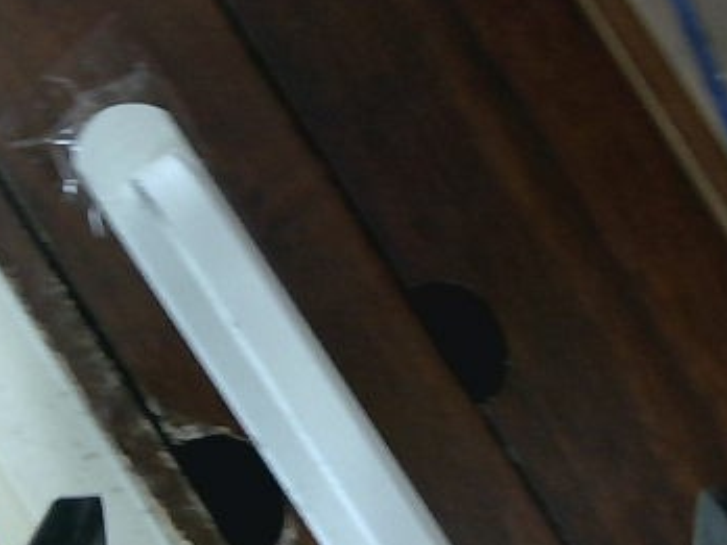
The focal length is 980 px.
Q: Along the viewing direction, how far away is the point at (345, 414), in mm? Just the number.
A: 249
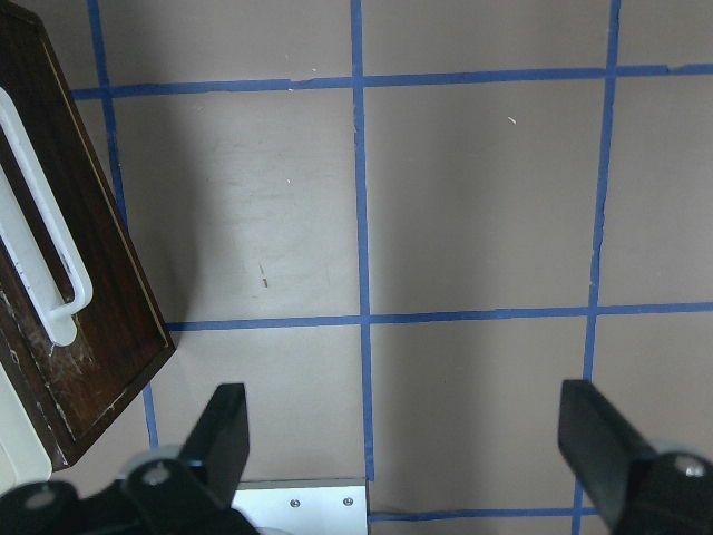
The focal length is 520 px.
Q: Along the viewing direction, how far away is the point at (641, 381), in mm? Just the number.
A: 562
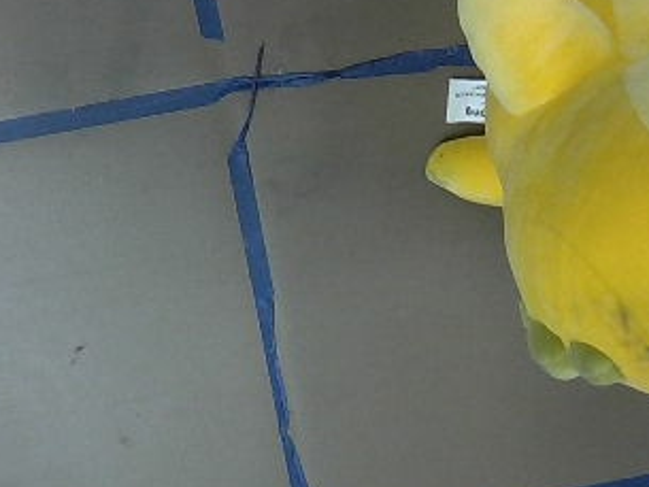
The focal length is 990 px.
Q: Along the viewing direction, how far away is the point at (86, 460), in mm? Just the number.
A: 490
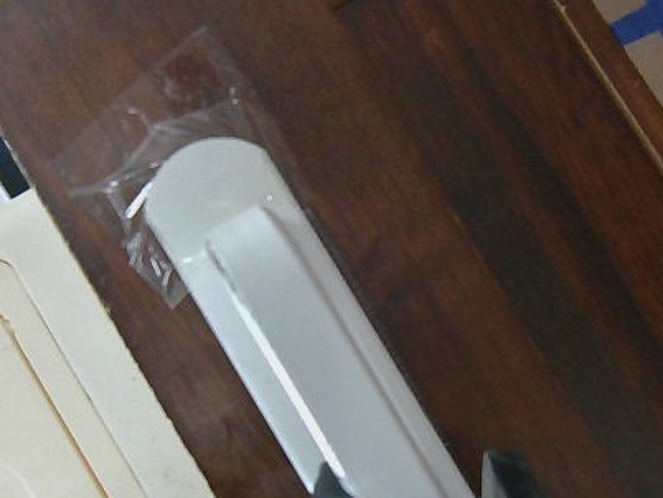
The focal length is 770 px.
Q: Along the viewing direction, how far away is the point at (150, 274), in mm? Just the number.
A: 168
